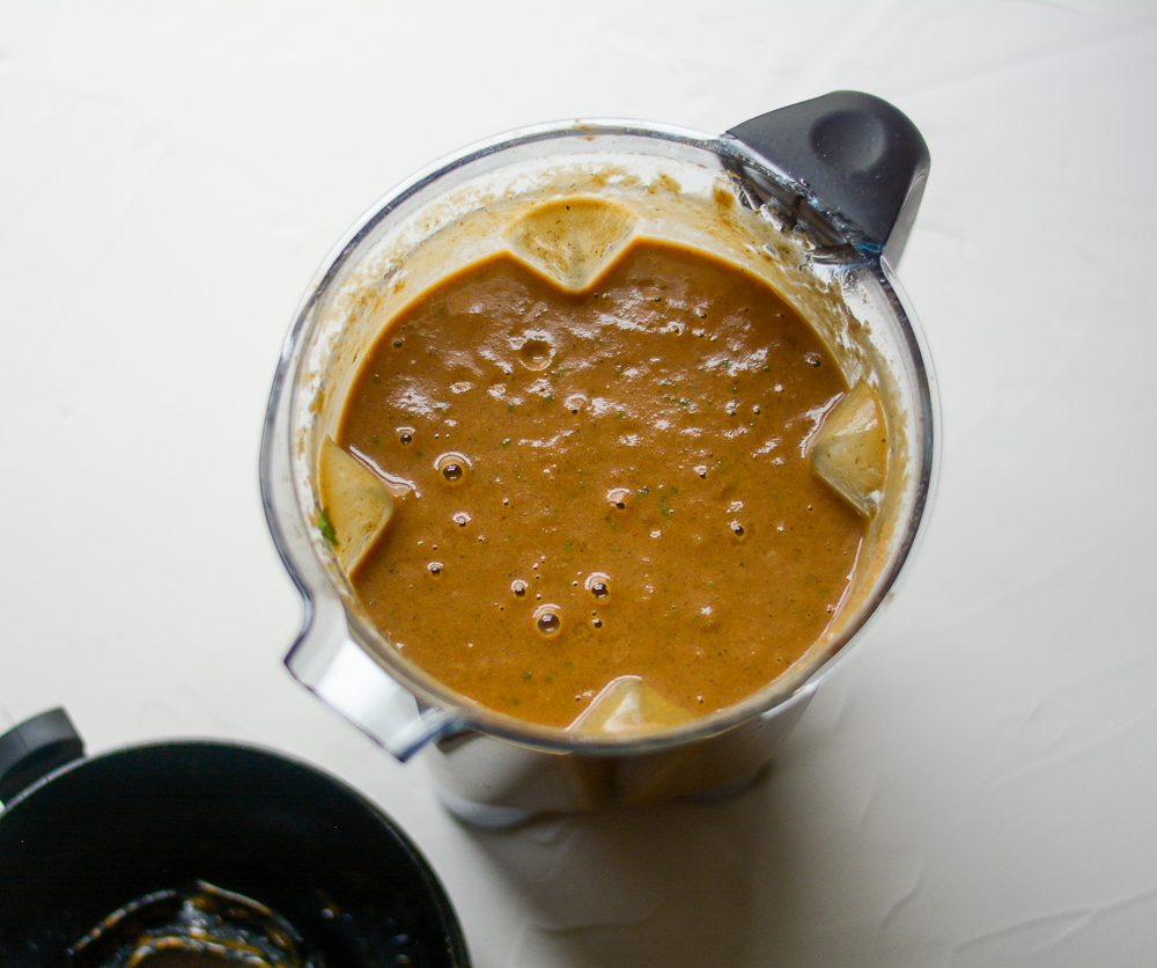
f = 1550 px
Question: Tell me how far into the scene the pureed soup @ x=598, y=488 sits, measured from the camera.
Answer: Roughly 373 mm from the viewpoint.

Question: From this vantage point, how far off is the black blender handle @ x=849, y=160?
Answer: It's 337 mm away.

Question: From the camera, how far is the surface at x=749, y=283?
Answer: That's 395 mm.

Question: Estimate how far from the lens the surface at x=443, y=344 is.
Answer: Around 392 mm.

Question: Guess how far the surface at x=228, y=171 is from the lens.
Answer: Looks like 468 mm.

Question: How far is the surface at x=448, y=829 from where the picture was taken?
Answer: About 416 mm.

